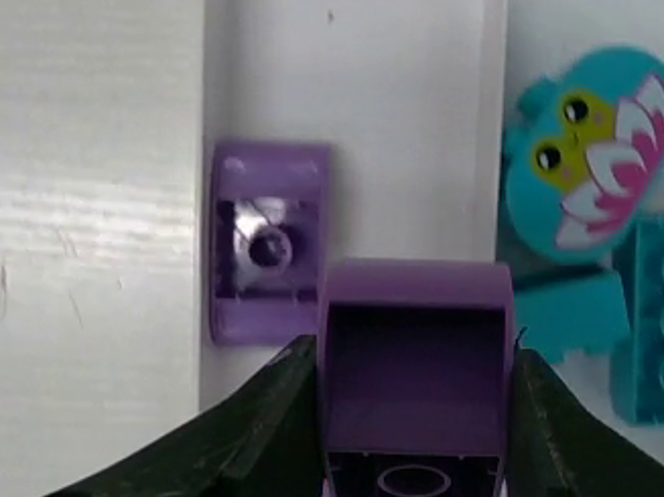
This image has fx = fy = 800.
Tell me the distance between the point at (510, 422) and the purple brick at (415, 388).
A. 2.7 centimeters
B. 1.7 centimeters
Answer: B
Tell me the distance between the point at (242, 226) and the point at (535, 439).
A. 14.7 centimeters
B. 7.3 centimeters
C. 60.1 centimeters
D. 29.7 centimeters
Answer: A
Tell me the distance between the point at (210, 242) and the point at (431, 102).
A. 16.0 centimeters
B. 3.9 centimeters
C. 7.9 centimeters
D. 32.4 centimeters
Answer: C
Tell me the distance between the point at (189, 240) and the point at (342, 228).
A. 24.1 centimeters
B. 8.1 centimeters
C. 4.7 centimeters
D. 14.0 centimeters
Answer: C
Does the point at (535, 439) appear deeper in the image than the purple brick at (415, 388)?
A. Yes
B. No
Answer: B
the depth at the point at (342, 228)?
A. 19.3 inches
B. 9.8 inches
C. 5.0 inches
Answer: B
